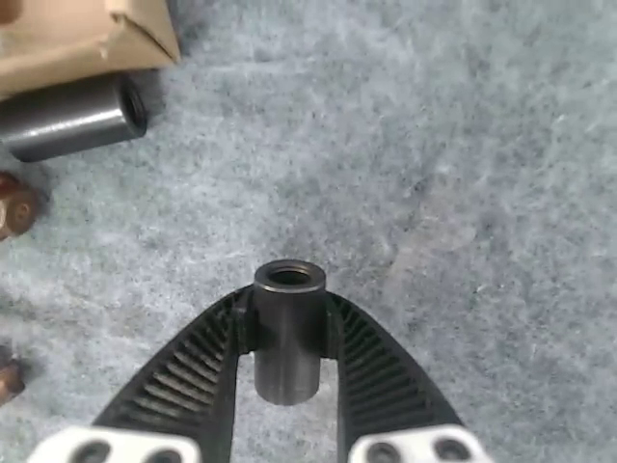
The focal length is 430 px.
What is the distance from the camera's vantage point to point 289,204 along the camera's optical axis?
136mm

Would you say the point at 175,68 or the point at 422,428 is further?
the point at 175,68

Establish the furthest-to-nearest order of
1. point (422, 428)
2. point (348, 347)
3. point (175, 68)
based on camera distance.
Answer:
point (175, 68), point (348, 347), point (422, 428)

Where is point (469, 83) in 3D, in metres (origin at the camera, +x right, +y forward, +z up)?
(0.045, 0.130, 0.044)

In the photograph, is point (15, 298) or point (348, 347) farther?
point (15, 298)

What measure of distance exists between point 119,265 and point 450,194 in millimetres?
107

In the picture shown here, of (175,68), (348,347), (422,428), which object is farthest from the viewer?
(175,68)

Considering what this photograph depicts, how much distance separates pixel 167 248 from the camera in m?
0.138

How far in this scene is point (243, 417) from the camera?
14.5 centimetres

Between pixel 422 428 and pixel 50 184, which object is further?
pixel 50 184

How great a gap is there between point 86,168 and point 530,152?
0.136 metres

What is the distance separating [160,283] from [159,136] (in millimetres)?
46

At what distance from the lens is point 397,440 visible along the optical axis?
0.248 ft

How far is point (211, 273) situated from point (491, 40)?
11.0 centimetres

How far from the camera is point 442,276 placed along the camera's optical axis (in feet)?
0.453

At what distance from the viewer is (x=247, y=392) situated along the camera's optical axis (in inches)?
5.68

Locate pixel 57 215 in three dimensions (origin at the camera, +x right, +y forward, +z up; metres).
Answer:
(-0.081, 0.136, 0.005)

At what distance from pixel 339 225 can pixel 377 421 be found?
0.066 meters

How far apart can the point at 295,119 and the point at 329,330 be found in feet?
0.208

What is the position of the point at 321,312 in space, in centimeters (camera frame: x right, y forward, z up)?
(0.1, 11.6, -2.1)

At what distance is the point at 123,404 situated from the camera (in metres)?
0.083

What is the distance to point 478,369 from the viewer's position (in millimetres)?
143

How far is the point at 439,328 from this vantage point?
141mm
